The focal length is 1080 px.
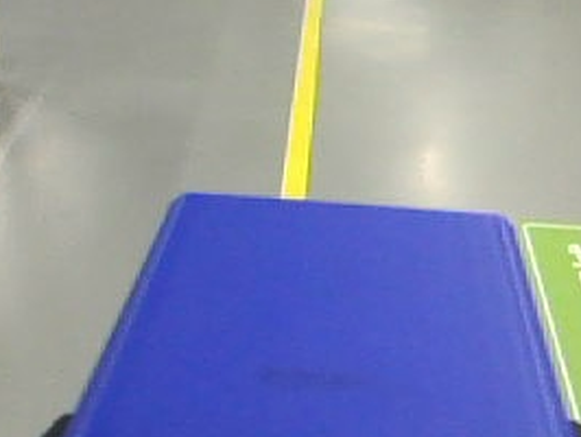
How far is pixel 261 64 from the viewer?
3.02 meters

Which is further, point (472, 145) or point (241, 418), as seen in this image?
point (472, 145)

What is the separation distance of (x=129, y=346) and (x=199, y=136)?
249.6 centimetres

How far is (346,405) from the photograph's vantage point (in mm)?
104

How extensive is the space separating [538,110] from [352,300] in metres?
2.81

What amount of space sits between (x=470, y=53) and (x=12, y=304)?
1.75 meters

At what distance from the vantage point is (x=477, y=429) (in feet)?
0.33

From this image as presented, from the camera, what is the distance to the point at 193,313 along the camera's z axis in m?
0.12

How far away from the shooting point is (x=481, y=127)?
2.72 metres

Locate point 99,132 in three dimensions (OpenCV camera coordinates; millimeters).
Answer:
(-452, -205, 2583)

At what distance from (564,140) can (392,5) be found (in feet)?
3.55

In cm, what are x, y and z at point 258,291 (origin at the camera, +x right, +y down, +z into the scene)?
(-0.4, 0.8, 12.2)

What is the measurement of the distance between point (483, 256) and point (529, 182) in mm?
2378

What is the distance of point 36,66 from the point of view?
9.562ft

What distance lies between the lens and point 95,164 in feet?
7.95

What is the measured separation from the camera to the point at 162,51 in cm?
306.6

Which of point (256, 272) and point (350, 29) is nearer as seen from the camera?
point (256, 272)

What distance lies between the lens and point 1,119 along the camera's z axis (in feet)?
8.57

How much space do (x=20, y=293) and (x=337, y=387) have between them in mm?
1919

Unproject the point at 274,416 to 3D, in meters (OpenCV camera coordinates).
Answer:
(-0.002, 0.019, 0.102)

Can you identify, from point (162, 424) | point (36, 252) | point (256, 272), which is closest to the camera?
point (162, 424)

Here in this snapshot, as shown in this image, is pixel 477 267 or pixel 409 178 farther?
pixel 409 178

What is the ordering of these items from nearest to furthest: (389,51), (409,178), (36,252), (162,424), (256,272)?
(162,424) → (256,272) → (36,252) → (409,178) → (389,51)
